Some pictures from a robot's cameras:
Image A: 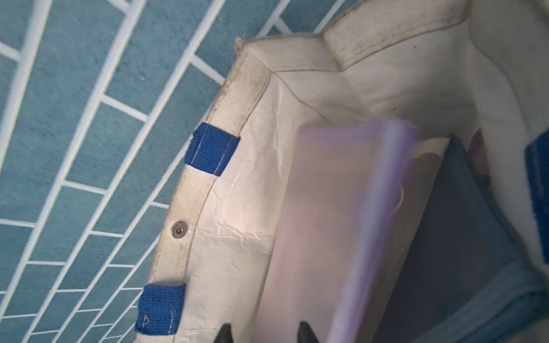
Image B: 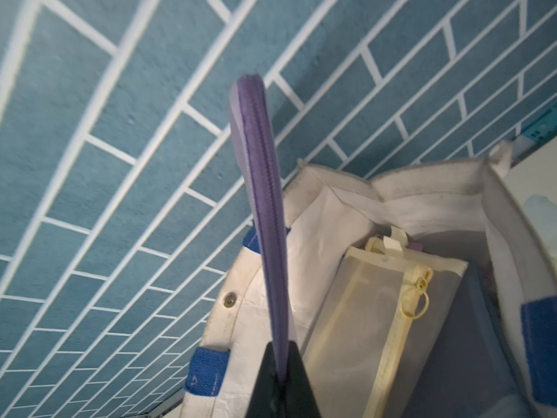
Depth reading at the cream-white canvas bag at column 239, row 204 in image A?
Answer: 23.8cm.
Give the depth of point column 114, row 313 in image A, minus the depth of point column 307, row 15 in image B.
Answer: 20.7cm.
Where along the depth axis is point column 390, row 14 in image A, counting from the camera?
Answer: 12.1cm.
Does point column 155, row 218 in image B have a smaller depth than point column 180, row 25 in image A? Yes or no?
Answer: No.
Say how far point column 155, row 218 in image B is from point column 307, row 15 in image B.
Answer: 20.9cm.
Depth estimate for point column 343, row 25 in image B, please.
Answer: 17.9cm.
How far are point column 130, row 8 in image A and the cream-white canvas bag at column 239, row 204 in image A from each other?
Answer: 16.2cm.
